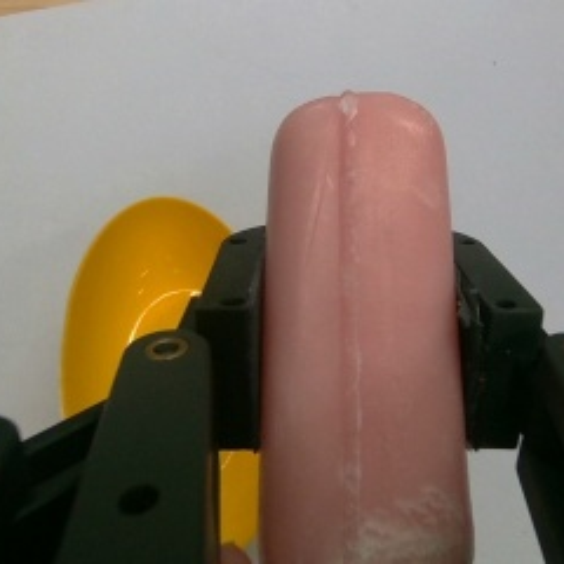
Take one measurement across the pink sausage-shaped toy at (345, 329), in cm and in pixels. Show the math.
True size ≈ 3.1 cm
Edge pixels: (264, 329), (454, 329)
Size in the image = 454 - 264 = 190 px
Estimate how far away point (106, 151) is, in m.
0.27
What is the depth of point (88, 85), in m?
0.29
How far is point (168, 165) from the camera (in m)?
0.27
